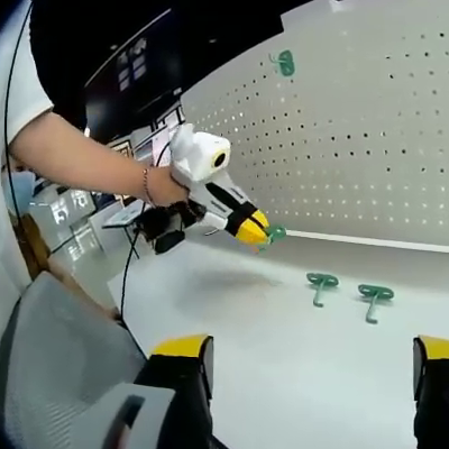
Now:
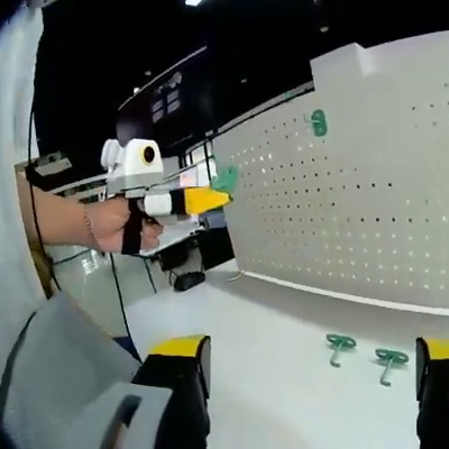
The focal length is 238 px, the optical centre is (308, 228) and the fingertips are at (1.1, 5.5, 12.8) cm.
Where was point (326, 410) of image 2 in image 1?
[312, 354]
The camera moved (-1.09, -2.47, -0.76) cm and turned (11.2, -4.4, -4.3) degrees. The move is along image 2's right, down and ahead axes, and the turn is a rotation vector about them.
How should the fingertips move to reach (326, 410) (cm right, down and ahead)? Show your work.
Match in image 1: (312, 354)
Lens distortion: too large to triangulate
Depth ≈ 20.1 cm
Right of the camera ≈ 1.9 cm
Down from the camera ≈ 19.7 cm
Offset = (right, down, depth) - fingertips = (1.9, 19.7, 20.1) - (1.1, 5.5, 12.8) = (0.8, 14.2, 7.3) cm
Between the fingers? no
